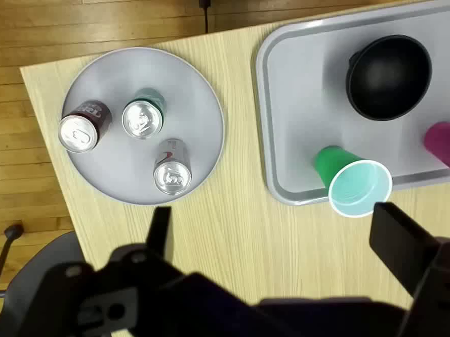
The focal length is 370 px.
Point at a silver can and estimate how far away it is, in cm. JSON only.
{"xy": [171, 172], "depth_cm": 53.0}
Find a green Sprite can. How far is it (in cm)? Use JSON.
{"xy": [143, 117], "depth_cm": 49.8}
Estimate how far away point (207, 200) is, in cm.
67.0
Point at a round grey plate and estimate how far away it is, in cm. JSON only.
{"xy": [118, 176], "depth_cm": 64.0}
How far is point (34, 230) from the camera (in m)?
1.496
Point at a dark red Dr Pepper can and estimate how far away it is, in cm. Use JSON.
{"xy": [84, 127], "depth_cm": 50.0}
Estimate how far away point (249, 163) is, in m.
0.646
